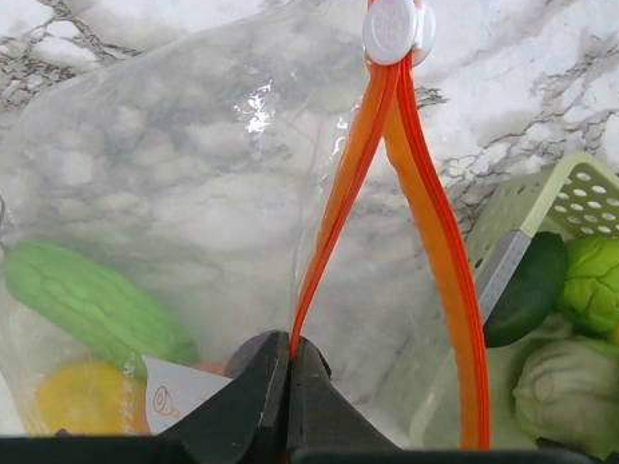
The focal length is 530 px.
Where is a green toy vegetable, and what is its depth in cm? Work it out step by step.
Pixel: (611, 278)
Opposite edges: (603, 330), (618, 239)
Apparent span = √((618 − 603)² + (330 − 239)²) = 92 px
Physical span ≈ 6.4 cm
Distance = focal length × physical span / apparent span = 530 × 6.4 / 92 = 36.9 cm
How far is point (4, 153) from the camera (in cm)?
30.8
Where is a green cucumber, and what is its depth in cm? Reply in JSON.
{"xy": [528, 298], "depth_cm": 34.4}
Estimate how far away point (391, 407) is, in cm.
35.5
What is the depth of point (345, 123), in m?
0.360
